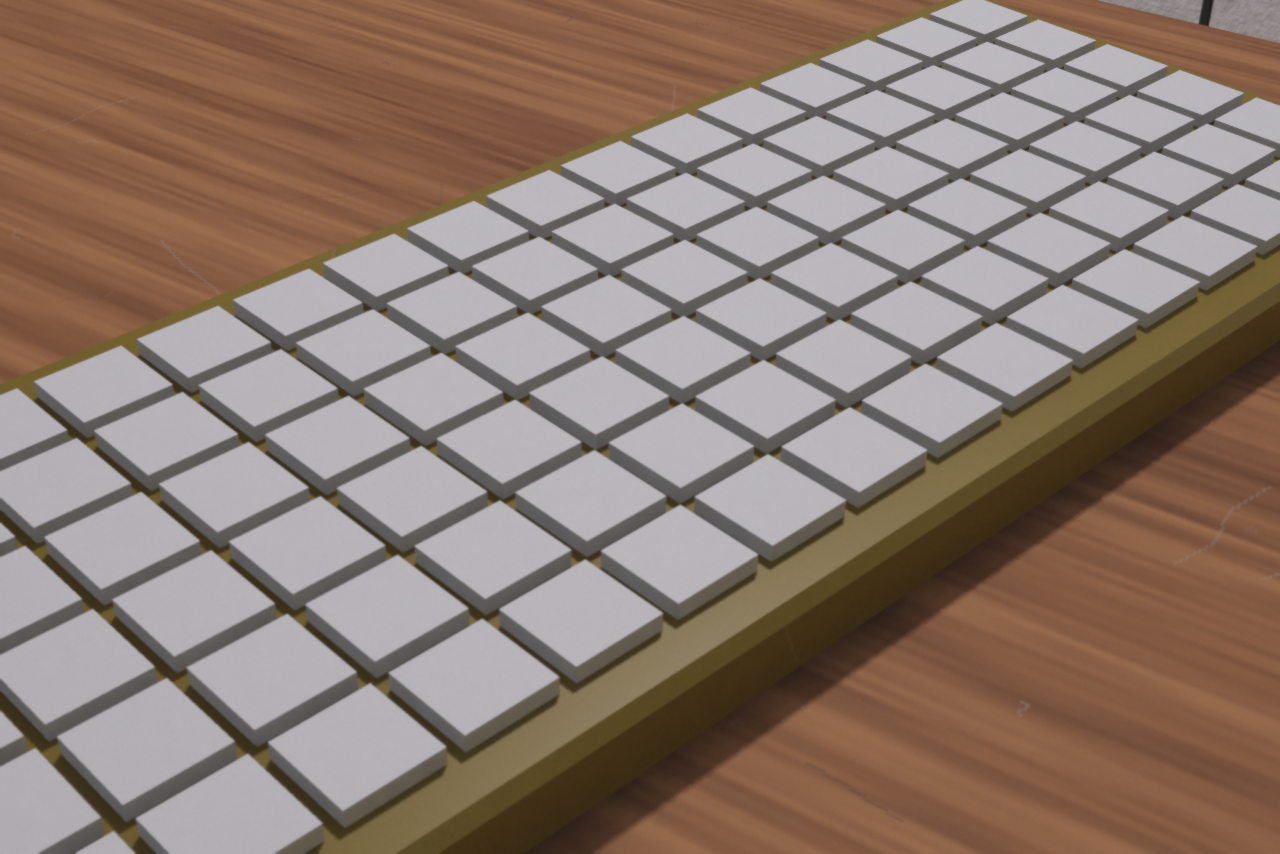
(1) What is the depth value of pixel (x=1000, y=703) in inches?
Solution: Around 10.5 in
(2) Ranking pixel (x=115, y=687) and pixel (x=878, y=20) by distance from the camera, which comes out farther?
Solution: Pixel (x=878, y=20)
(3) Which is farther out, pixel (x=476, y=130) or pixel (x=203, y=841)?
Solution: Pixel (x=476, y=130)
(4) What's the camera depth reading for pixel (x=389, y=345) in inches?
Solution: Around 12.3 in
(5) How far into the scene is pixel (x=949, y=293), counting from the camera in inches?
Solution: Around 13.0 in
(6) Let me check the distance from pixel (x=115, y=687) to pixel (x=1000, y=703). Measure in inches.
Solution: Around 4.8 in
